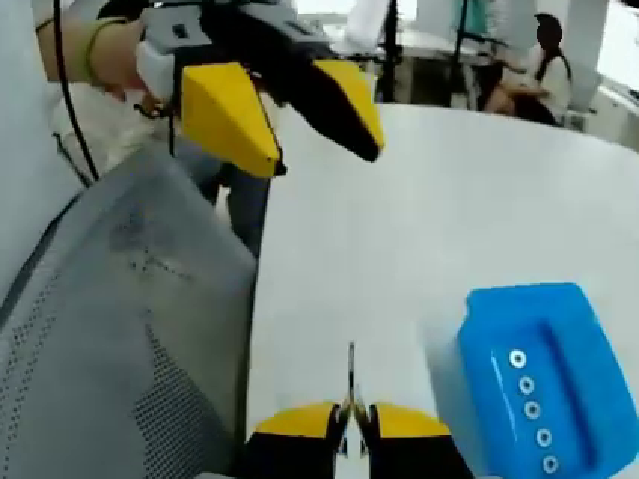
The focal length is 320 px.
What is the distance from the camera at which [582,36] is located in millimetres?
2095

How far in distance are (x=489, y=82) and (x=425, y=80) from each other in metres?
0.686

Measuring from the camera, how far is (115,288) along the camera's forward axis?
199mm

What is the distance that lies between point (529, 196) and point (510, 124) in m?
0.350

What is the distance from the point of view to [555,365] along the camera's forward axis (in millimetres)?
206

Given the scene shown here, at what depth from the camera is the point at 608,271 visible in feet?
0.934

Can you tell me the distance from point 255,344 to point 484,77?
2.354 m

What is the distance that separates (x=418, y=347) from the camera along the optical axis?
0.239m

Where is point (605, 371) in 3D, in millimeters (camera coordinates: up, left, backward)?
(-104, -221, -157)

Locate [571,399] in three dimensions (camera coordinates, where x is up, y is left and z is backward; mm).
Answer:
(-135, -208, -178)

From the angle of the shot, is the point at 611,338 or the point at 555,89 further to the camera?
the point at 555,89

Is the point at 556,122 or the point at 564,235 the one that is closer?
the point at 564,235

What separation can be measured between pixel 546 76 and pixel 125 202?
2157 millimetres

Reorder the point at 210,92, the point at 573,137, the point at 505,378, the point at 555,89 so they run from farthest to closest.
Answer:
the point at 555,89 → the point at 573,137 → the point at 505,378 → the point at 210,92

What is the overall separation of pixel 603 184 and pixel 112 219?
77.7 cm

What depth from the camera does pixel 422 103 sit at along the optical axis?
2.429 metres

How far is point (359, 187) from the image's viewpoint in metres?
0.408

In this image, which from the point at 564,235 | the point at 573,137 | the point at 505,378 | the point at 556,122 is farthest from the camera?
the point at 556,122

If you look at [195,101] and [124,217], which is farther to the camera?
[124,217]

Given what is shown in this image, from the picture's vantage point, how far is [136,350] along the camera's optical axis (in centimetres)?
20.5

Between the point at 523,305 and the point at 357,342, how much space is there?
0.144m

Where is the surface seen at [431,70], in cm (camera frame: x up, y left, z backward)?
(144.5, -91.1, -229.3)

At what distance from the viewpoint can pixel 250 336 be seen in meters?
0.251
